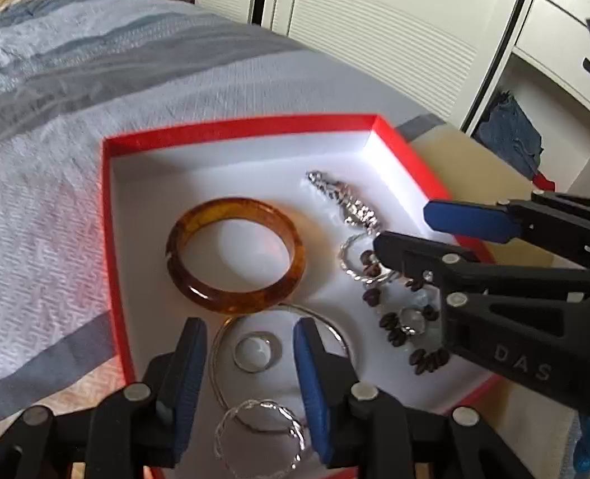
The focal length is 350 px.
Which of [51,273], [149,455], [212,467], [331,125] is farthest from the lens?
[331,125]

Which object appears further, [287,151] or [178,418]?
[287,151]

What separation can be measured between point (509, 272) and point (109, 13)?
0.701 metres

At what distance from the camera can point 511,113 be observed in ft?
3.334

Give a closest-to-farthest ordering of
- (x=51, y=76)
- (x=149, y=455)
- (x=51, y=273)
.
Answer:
(x=149, y=455) < (x=51, y=273) < (x=51, y=76)

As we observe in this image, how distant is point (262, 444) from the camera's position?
132 millimetres

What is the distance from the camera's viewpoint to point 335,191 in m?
0.240

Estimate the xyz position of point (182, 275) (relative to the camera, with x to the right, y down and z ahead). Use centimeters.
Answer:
(-5.4, 1.8, 16.1)

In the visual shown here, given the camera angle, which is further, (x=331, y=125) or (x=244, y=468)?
(x=331, y=125)

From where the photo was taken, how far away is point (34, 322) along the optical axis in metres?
0.133

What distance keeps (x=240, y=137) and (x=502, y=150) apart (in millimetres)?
1098

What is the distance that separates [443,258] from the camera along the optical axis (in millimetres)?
126

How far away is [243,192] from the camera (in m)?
0.221

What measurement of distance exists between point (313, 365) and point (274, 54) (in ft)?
1.318

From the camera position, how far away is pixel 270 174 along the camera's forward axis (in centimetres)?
23.7

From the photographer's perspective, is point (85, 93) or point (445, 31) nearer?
point (85, 93)

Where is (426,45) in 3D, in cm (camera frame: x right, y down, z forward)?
(41.1, -57.2, 85.9)

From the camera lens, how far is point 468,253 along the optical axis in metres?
0.128

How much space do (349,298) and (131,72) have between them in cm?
31.1

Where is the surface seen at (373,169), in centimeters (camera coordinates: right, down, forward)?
(6.4, -5.6, 27.0)

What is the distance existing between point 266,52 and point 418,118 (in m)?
0.205

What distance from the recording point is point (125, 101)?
0.850 ft

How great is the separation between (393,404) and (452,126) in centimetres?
40.1
